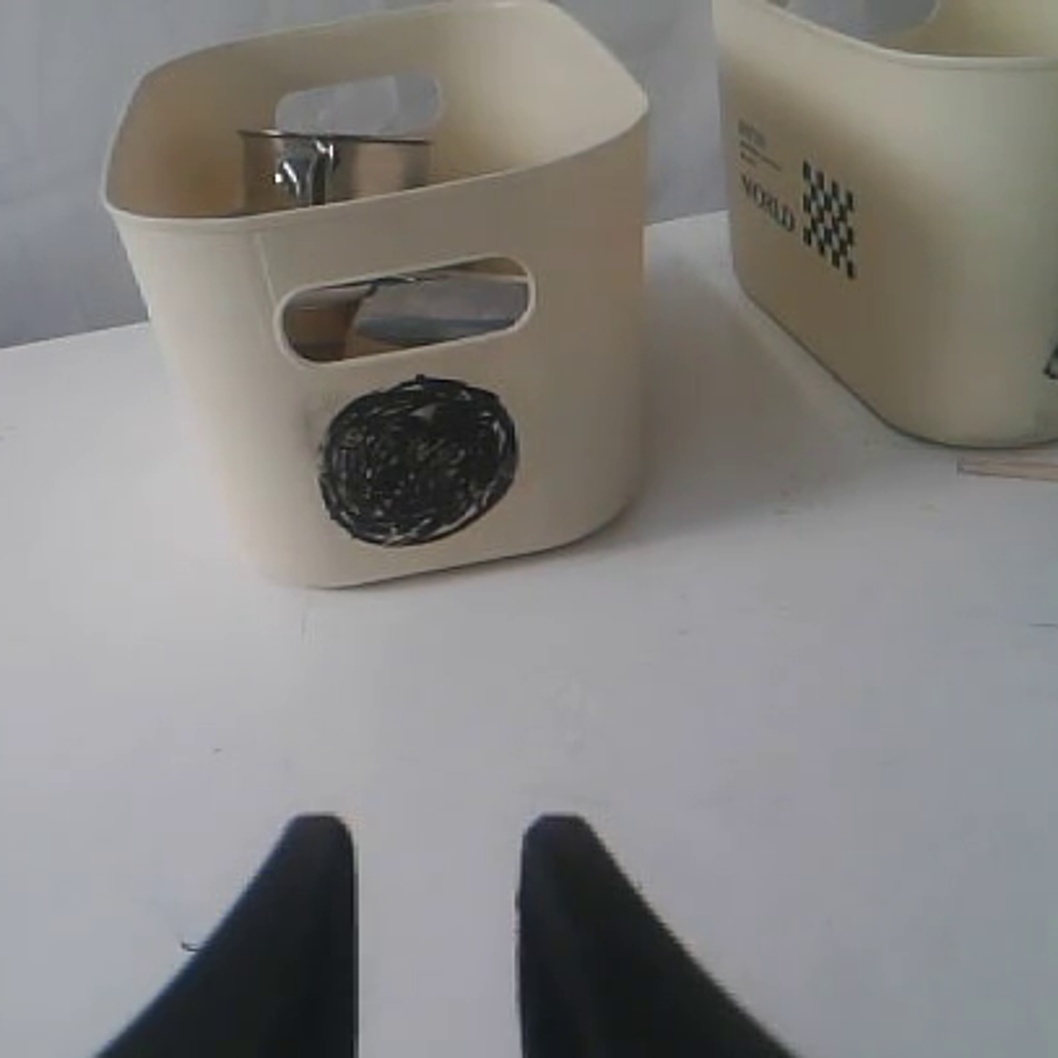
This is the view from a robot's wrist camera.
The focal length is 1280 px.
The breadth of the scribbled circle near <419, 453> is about 7.2 centimeters.
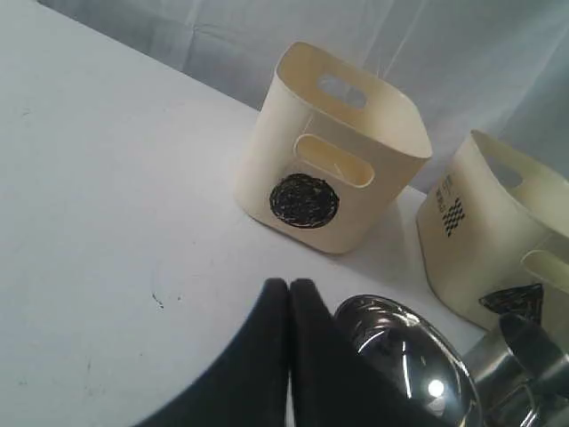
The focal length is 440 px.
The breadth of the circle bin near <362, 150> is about 15.7 centimeters.
